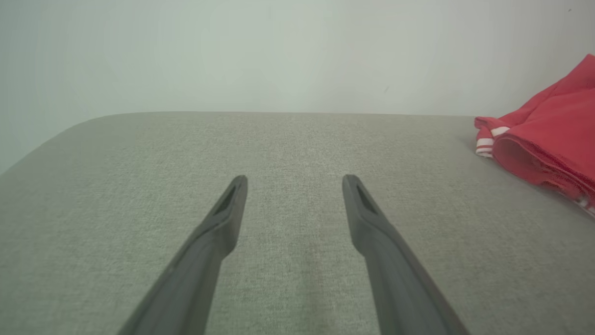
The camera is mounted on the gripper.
What distance is there between pixel column 237, row 202 and the wall located at column 272, row 48? Answer in cm. Reply in plain English.

Straight-line distance, pixel column 237, row 202 to the wall located at column 272, row 48: 46.2 cm.

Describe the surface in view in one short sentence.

It is a flat, plain grey-green surface with a fabric-like texture.

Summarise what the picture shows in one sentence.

Two dark gripper fingers reach over a mostly empty grey-green surface in front of a pale wall, with a crumpled red garment with white stripes at the right.

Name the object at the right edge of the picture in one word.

Garment

For my depth test, please say which of the wall located at column 272, row 48 and pixel column 237, row 202 is the farther object. Use a full sentence.

Of the two, the wall located at column 272, row 48 and pixel column 237, row 202, the farther is the wall located at column 272, row 48.

